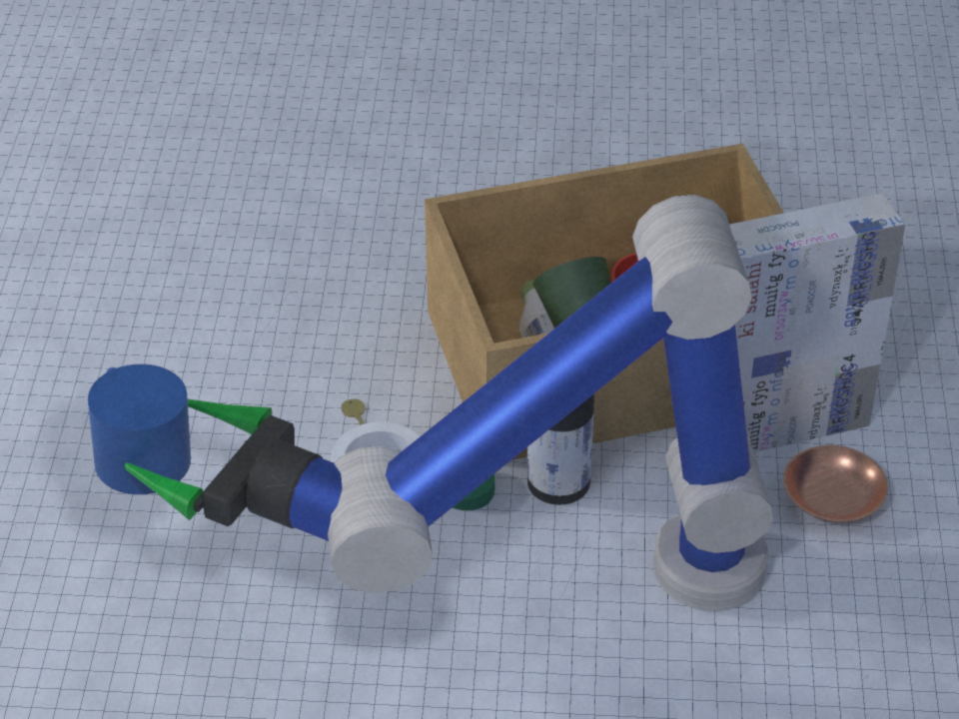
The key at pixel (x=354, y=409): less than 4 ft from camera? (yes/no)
No.
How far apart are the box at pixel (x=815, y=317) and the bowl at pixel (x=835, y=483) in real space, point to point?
Approximately 0.7 ft.
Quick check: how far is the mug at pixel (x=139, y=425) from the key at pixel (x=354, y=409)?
Approximately 1.6 ft.
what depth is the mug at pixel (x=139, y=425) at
Approximately 6.2 ft.
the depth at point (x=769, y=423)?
Approximately 7.5 ft.
